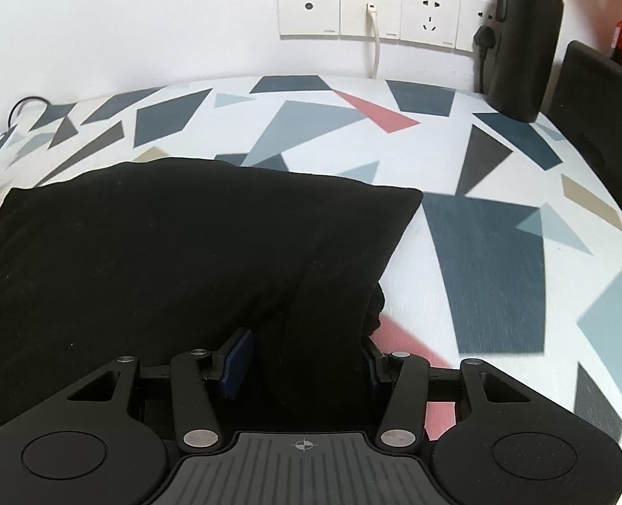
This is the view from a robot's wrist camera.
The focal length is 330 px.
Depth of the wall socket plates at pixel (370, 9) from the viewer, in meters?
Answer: 0.371 m
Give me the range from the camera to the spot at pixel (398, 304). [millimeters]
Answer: 191 mm
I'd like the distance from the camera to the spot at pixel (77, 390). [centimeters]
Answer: 6.3 cm
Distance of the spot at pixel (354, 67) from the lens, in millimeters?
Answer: 454 mm
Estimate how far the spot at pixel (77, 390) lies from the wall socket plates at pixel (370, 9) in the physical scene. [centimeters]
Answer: 50.4 cm
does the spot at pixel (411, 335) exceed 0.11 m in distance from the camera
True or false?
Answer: True
